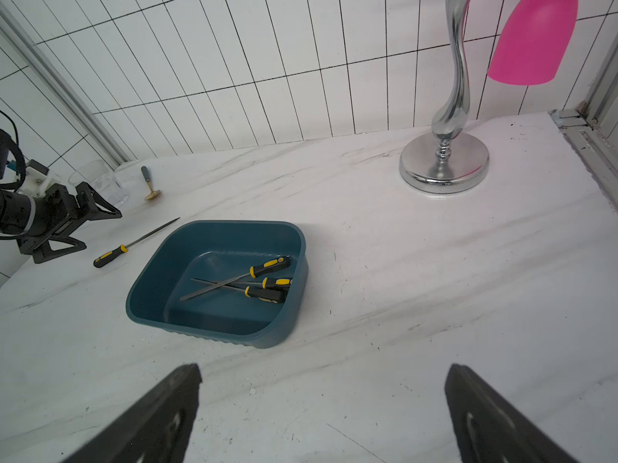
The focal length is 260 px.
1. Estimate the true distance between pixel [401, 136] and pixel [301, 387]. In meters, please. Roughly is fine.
They're about 0.50 meters apart.
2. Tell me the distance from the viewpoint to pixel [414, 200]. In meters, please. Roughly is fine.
Pixel [414, 200] sits about 0.44 meters away.
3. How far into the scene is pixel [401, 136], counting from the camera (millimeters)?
Around 564 millimeters.
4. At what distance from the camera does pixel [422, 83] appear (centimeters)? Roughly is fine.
Somewhere near 52 centimeters.
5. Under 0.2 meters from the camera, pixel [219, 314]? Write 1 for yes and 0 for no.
0
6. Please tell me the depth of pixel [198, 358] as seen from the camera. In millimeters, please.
The camera is 360 millimeters from pixel [198, 358].
